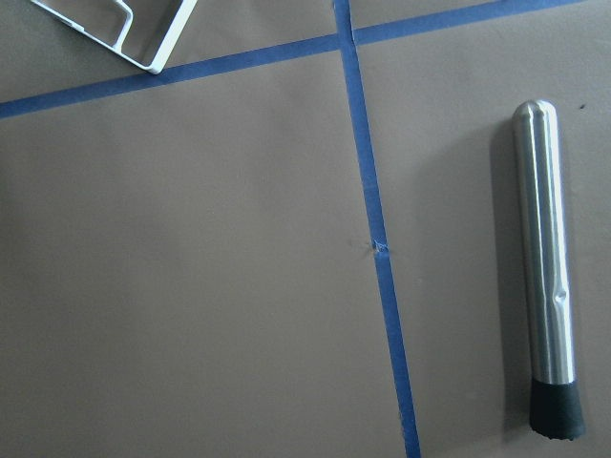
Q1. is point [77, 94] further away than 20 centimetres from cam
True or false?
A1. True.

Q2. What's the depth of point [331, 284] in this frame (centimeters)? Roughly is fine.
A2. 30 centimetres.

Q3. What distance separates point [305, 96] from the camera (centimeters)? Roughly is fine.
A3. 28 centimetres.

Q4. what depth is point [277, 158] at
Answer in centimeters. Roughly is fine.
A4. 29 centimetres.

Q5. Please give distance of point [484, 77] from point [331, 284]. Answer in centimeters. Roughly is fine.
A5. 16 centimetres.

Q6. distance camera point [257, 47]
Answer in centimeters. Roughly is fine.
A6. 28 centimetres.

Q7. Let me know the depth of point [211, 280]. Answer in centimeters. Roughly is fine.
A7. 30 centimetres.

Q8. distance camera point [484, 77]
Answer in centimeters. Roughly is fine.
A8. 27 centimetres.

